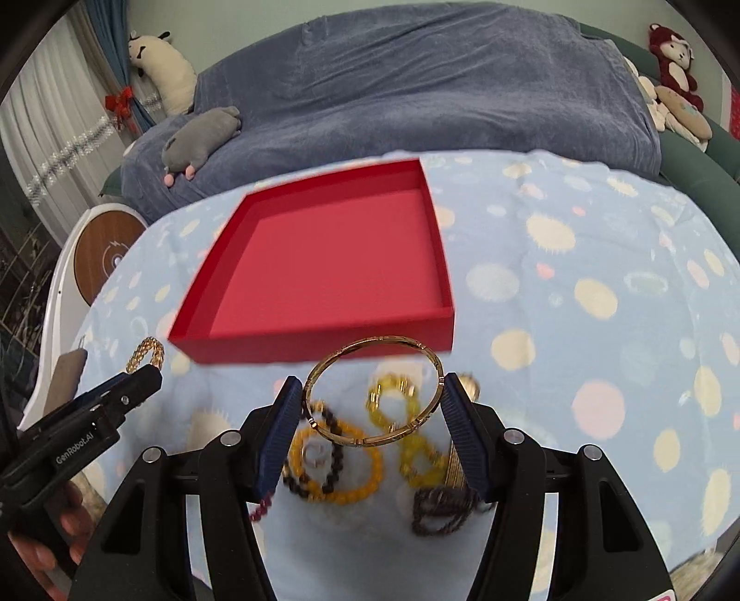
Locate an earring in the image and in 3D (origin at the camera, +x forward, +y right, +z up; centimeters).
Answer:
(315, 455), at (17.9, -3.9, -10.0)

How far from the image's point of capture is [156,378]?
14.6 centimetres

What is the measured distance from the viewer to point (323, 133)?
0.79 m

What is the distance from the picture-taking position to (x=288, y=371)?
22.6cm

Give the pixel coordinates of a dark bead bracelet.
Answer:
(335, 424)

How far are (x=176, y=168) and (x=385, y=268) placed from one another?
46.37 inches

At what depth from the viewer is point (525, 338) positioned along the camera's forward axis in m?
0.20

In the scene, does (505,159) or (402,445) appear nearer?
(402,445)

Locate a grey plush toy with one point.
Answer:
[199, 138]

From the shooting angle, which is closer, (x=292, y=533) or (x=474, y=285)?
(x=292, y=533)

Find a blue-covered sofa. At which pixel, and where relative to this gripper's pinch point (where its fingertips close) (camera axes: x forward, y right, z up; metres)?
(415,91), offset (0.733, 0.169, 0.887)

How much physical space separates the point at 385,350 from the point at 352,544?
0.14 m

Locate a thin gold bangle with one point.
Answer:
(365, 442)

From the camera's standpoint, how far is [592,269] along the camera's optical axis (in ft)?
0.72

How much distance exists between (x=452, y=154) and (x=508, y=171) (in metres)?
0.11

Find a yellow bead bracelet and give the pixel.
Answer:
(351, 495)

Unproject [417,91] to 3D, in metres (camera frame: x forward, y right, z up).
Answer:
(0.861, 0.178, 0.852)

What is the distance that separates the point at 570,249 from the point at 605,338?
108 mm

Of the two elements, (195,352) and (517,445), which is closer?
(517,445)

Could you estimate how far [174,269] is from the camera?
0.38 metres

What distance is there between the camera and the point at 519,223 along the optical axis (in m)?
0.28

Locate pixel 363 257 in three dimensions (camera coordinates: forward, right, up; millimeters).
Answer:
(289, -8, 55)

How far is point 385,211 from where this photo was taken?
333 millimetres
